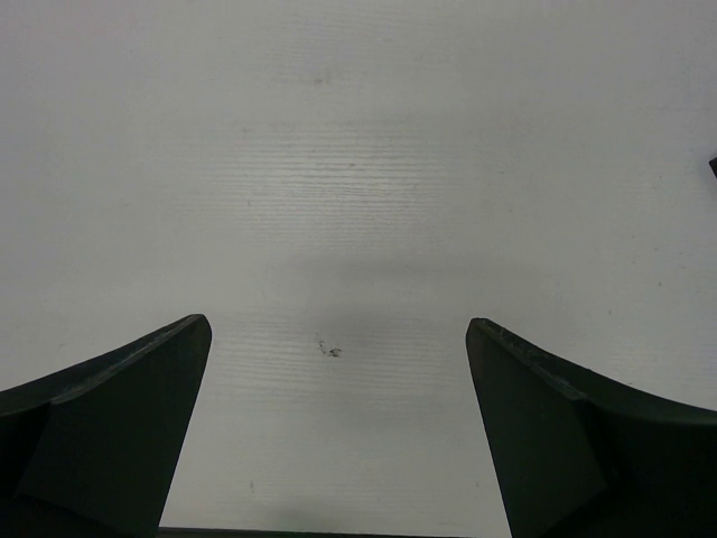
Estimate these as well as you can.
I wonder if the surface at column 68, row 435 is further away from the camera than the surface at column 261, row 423. Answer yes or no.

no

What distance is the surface at column 555, row 54 from the camera at (mm)?

290

Please tell me the depth of the surface at column 186, row 128 as seen from the camera. I need it in mm.

295

Range to the surface at column 475, row 517 (mm)?

319

How far does the camera sit from the surface at column 503, row 75 (mm)?

291

How far into the scene is the surface at column 376, row 507, counting from the camera (mm)?

319

